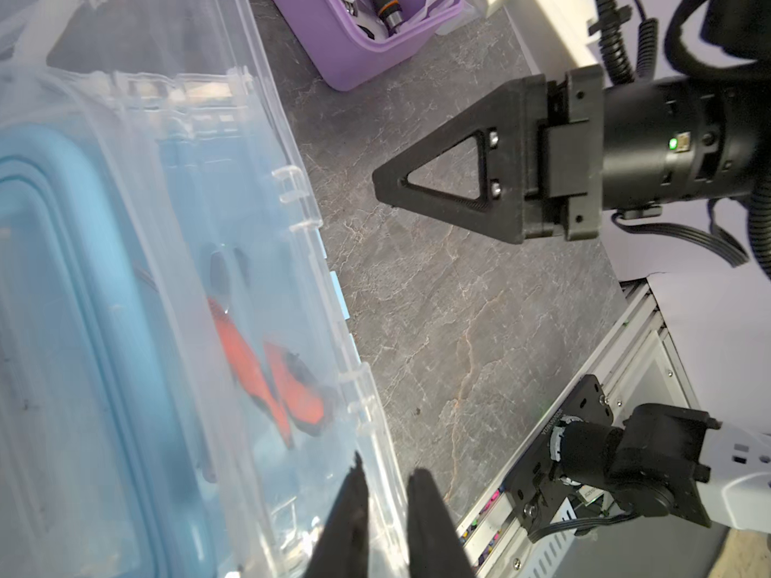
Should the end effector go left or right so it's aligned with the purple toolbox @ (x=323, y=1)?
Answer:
Looks like left.
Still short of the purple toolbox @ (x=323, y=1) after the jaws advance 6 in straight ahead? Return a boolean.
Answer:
True
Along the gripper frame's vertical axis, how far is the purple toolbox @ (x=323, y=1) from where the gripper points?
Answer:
It's 5.7 in up.
